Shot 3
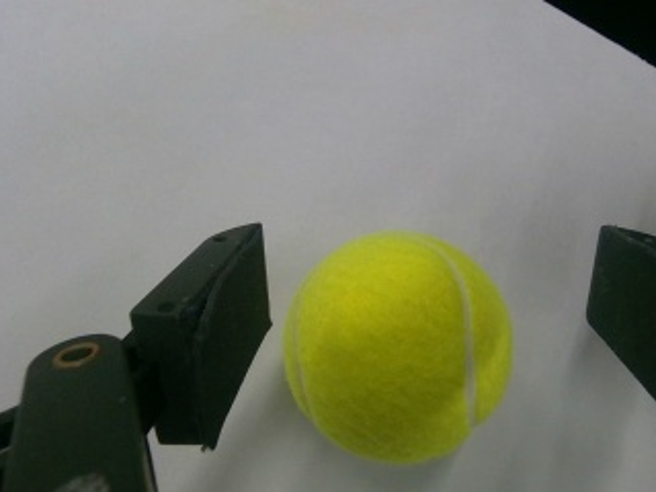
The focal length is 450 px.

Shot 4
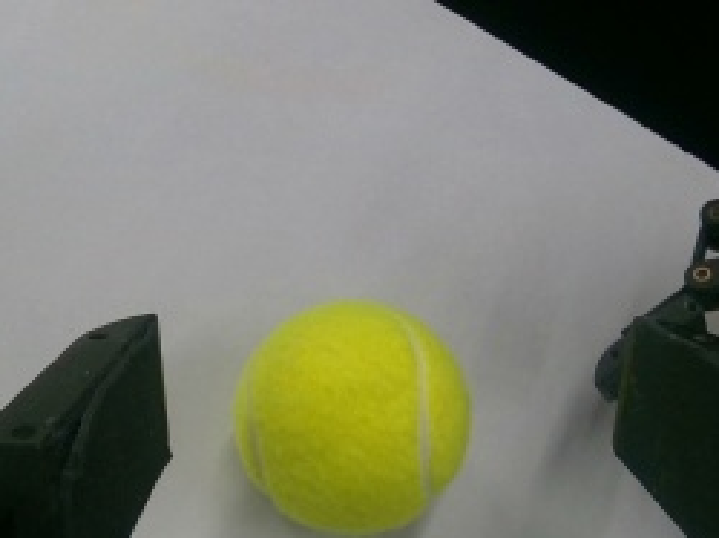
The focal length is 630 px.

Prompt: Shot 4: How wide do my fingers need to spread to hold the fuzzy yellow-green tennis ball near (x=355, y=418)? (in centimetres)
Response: Probably around 6.1 centimeters.

